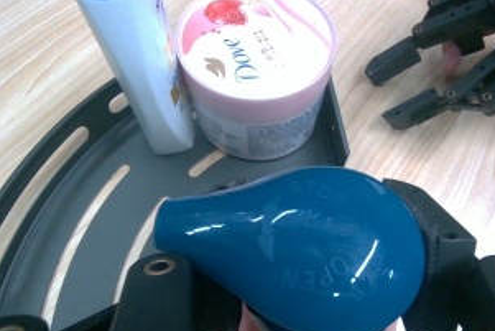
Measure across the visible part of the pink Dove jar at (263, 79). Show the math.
Real size ≈ 8.2 cm
Edges: (185, 79), (328, 79)
Size in the image = 328 - 185 = 143 px
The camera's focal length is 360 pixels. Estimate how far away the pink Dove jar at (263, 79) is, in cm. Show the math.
Depth = focal length · real size / size in the image = 360 · 8.2 / 143 = 20.6 cm
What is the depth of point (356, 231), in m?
0.074
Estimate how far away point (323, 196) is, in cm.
7.8
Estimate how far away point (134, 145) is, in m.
0.258
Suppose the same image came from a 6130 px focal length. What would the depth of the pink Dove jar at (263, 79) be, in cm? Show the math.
Depth = focal length · real size / size in the image = 6130 · 8.2 / 143 = 351.5 cm
